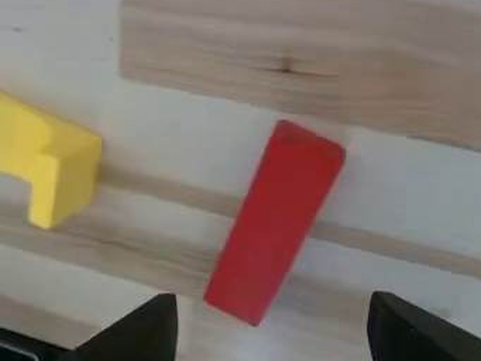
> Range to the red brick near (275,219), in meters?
0.158 m
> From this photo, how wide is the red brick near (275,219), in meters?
0.024 m
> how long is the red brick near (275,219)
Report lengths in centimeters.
7.6 cm
